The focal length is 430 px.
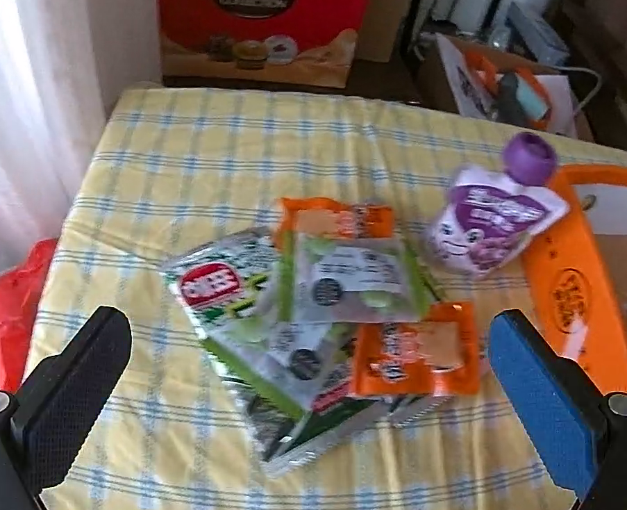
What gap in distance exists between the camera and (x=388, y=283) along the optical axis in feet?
0.777

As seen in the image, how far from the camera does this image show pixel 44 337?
0.748 feet

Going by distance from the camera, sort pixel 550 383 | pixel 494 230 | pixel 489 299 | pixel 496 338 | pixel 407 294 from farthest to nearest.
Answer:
pixel 489 299
pixel 494 230
pixel 407 294
pixel 496 338
pixel 550 383

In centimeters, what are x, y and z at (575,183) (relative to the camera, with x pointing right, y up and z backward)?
(20.1, 4.7, -28.1)

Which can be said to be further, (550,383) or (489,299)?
(489,299)

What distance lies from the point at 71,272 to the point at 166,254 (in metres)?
0.069

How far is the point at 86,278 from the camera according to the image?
0.252 metres

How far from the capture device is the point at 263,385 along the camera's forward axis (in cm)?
21.4

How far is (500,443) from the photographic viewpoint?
9.19 inches

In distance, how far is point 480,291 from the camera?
0.292 meters

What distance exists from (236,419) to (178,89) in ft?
0.926

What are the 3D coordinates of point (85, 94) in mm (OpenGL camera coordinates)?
(-188, 125, -297)

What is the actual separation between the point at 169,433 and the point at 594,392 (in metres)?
0.208

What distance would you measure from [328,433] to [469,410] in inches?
3.57

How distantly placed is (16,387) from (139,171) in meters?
0.223

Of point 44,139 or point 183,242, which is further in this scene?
point 44,139

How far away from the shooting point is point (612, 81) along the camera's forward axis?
65.7 cm

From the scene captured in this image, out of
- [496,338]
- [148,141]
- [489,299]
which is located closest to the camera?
[496,338]

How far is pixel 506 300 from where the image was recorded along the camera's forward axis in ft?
0.953

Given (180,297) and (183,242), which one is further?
(183,242)

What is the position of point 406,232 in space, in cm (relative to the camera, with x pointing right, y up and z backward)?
(6.8, 1.6, -30.9)

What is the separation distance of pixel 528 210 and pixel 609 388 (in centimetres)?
12.2

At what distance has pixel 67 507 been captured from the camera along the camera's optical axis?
18.0 cm
